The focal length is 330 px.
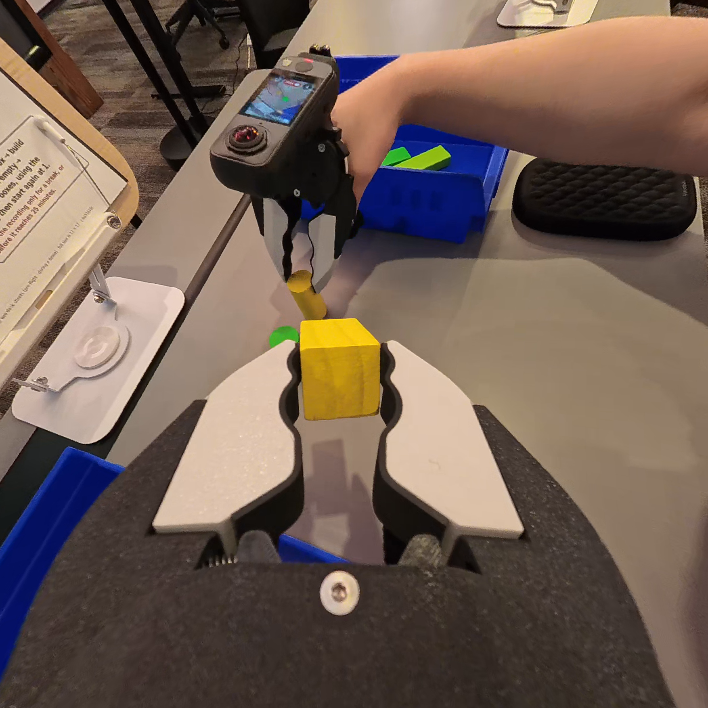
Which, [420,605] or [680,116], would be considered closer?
[420,605]

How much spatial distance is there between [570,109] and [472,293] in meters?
0.174

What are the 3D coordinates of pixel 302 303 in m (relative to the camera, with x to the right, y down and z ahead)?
(-0.059, -0.056, 0.366)

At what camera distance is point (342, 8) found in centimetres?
83.4

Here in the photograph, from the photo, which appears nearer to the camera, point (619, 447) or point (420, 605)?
point (420, 605)

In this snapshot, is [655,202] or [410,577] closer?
[410,577]

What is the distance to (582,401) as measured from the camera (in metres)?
0.319

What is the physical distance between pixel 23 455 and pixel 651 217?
0.774 meters

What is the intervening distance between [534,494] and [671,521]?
31.3 centimetres

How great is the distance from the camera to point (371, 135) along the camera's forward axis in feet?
0.931

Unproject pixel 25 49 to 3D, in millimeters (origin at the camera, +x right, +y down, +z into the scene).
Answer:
(-645, -594, 633)

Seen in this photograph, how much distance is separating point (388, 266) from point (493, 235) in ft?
0.445

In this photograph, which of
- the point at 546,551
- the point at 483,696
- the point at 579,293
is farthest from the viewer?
the point at 579,293

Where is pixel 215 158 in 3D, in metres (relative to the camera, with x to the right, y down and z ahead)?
(-0.083, -0.116, 0.194)

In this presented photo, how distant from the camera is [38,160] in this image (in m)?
0.282

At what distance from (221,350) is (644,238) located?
51.0 cm

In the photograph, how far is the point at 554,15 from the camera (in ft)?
2.207

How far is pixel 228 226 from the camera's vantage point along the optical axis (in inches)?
19.71

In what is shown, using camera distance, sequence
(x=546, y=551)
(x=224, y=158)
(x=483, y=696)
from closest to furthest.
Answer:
1. (x=483, y=696)
2. (x=546, y=551)
3. (x=224, y=158)

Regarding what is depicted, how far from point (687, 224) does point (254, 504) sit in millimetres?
523

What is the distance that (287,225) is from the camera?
0.307 m

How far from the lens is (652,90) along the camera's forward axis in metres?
0.260

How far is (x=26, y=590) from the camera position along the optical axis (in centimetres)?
24.1
